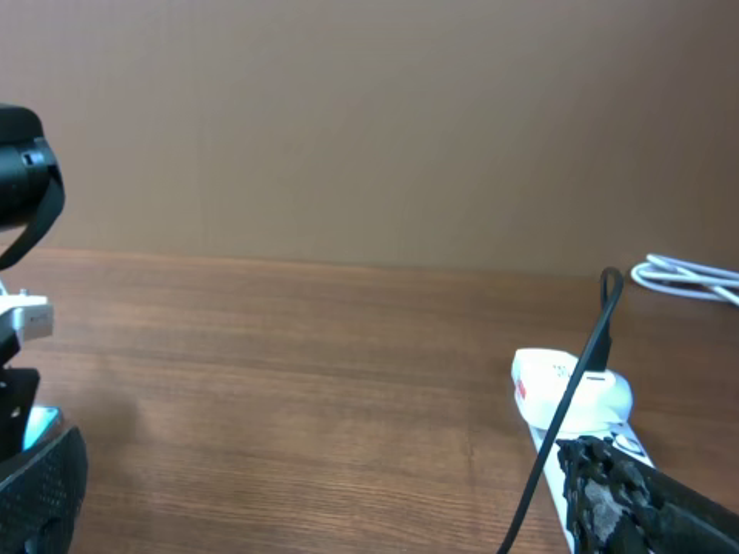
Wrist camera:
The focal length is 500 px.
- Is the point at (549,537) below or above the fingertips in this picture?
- Below
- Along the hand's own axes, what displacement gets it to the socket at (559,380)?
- Right by 15.5 cm, down by 13.2 cm and forward by 20.4 cm
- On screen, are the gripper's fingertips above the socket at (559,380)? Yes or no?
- No
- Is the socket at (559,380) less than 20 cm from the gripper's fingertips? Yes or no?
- No
